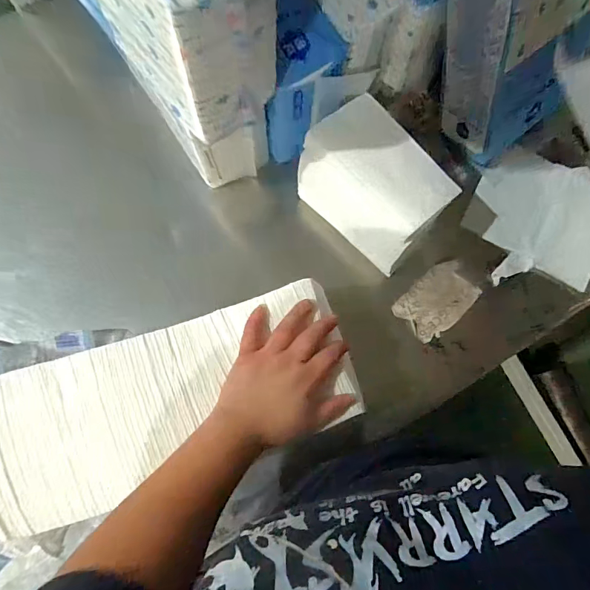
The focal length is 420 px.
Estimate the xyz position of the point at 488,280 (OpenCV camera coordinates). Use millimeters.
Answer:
(257, -18, 535)

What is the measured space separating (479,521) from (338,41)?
436 millimetres

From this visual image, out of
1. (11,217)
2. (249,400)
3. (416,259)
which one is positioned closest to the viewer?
(249,400)

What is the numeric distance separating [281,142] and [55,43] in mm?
403

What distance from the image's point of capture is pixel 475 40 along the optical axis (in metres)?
0.442

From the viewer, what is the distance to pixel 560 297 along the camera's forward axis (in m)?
0.526

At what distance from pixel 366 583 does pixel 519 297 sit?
46.9 centimetres

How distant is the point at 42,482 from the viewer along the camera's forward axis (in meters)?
0.415

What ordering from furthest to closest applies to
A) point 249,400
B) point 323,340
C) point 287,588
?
1. point 323,340
2. point 249,400
3. point 287,588

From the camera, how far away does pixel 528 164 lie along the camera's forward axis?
1.870 ft

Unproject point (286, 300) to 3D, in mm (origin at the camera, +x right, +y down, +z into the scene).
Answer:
(-6, 7, 451)

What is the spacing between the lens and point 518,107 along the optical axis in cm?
50.3

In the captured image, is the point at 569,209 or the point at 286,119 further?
the point at 569,209

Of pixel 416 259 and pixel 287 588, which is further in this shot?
pixel 416 259

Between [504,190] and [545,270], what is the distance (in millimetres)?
123

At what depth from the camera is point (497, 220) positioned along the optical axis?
55.3 centimetres

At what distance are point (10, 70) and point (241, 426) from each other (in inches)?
23.71

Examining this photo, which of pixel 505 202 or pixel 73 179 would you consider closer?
pixel 505 202

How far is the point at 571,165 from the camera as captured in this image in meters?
0.551

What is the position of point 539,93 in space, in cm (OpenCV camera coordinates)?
(30.3, -24.8, 50.7)

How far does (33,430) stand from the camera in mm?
423

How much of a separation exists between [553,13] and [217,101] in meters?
0.353

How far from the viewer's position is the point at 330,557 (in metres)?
0.184
